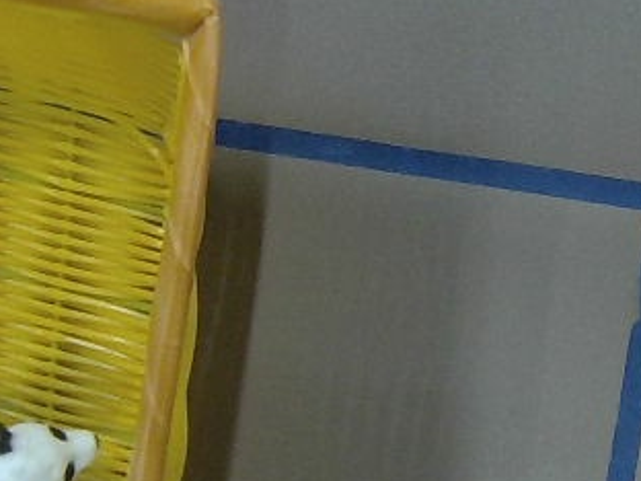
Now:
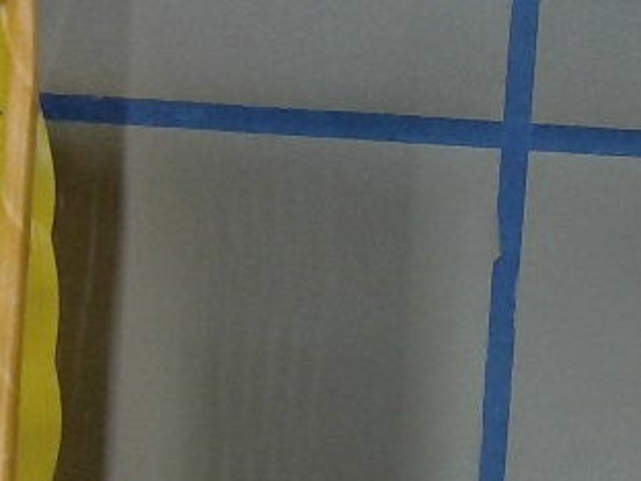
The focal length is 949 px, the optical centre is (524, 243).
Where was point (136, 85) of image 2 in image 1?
[283, 114]
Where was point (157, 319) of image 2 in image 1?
[285, 353]
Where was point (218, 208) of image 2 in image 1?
[357, 247]
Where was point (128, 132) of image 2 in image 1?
[273, 162]
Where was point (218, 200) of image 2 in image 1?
[358, 239]
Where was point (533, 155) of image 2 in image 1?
out of view
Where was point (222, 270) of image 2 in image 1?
[356, 310]
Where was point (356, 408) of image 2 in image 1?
[479, 460]
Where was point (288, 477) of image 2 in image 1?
out of view
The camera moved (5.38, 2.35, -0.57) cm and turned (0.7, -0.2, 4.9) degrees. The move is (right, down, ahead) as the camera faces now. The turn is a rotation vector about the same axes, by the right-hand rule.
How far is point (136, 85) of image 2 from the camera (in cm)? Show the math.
Match in image 1: (283, 114)
Lens distortion: small
Without the rotation = (283, 114) rotated by (-0.7, 0.2, -4.9) degrees = (277, 147)
Parallax in x = 277 - 136 = 141 px
Pixels from centre = 277 - 524 = -247 px
Depth = (focal length * move right - pixels from centre * move ahead) / parallax = (949 * 5.38 - (-247) * (-0.57)) / 141 = (5105.62 - 140.79) / 141 = 4964.83 / 141 = 35.2 cm
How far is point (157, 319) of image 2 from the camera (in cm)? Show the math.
Match in image 1: (285, 353)
Lens distortion: small
Without the rotation = (285, 353) rotated by (-0.7, 0.2, -4.9) degrees = (299, 385)
Parallax in x = 299 - 157 = 142 px
Pixels from centre = 299 - 524 = -225 px
Depth = (focal length * move right - pixels from centre * move ahead) / parallax = (949 * 5.38 - (-225) * (-0.57)) / 142 = (5105.62 - 128.25) / 142 = 4977.37 / 142 = 35.1 cm
